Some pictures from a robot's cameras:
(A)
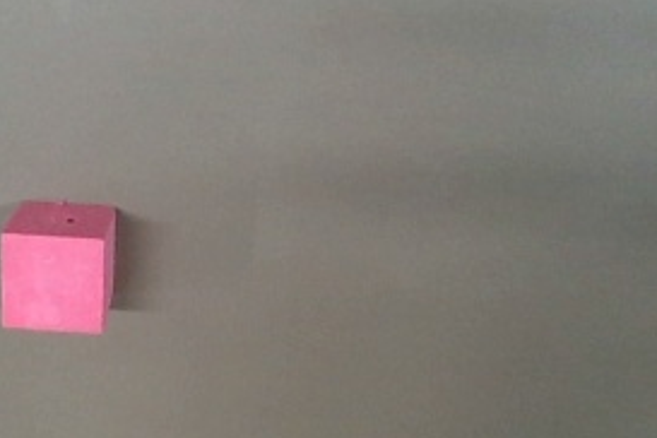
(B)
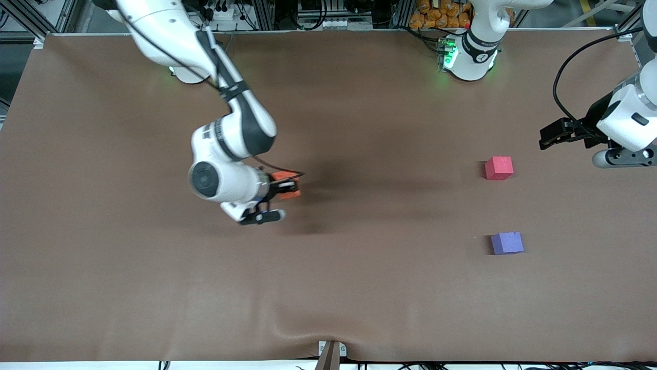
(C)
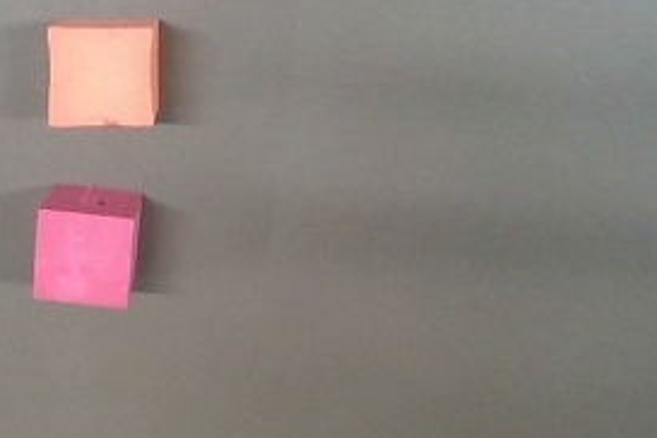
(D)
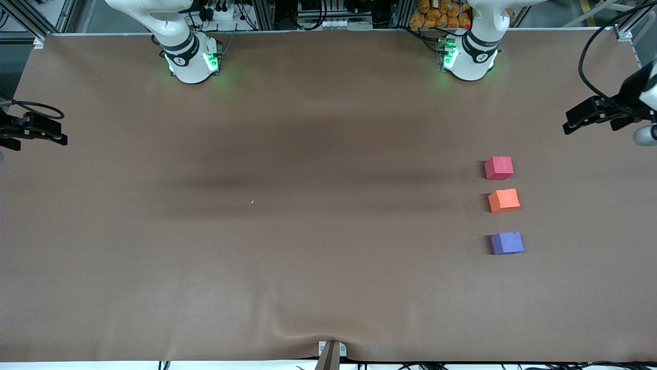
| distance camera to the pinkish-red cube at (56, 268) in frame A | 21.1 in |
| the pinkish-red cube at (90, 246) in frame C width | 2.6 in |
